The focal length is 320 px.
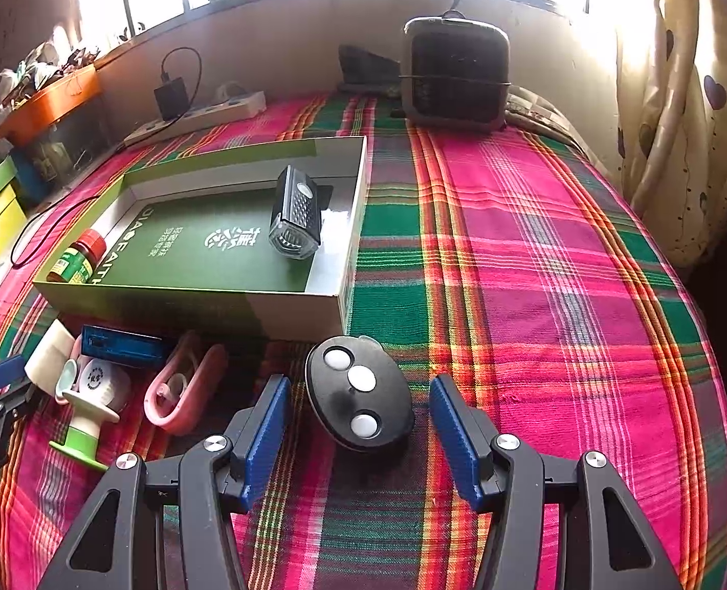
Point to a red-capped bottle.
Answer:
(79,261)

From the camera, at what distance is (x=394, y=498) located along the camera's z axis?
9.7 cm

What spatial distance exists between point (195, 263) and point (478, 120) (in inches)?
11.83

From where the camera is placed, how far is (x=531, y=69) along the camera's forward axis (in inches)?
14.17

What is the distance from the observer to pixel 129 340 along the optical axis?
0.378 feet

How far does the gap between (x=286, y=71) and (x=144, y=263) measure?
0.420 meters

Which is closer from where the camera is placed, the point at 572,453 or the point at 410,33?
the point at 572,453

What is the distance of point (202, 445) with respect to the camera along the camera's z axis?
7.1 centimetres

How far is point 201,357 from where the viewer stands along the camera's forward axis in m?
0.127

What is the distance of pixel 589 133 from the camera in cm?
41.1

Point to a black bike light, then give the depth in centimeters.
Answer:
(296, 218), 16.0 centimeters

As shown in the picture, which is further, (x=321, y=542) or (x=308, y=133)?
(x=308, y=133)

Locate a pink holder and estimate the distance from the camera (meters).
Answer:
(183, 389), 0.114 meters

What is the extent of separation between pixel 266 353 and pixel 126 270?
141 mm

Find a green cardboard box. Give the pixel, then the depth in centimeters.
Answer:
(196, 307), 12.7 centimeters

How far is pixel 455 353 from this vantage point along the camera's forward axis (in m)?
0.135

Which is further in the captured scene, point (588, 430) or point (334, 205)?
point (334, 205)

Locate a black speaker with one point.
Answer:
(455, 74)

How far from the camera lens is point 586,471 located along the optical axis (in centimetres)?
5.6

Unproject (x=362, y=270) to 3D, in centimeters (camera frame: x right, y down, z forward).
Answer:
(-0.1, -1.3, 17.0)

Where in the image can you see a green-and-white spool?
(89, 420)

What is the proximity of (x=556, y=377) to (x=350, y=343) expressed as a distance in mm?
96

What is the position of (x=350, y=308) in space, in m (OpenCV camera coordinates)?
(-0.006, 0.006, 0.149)
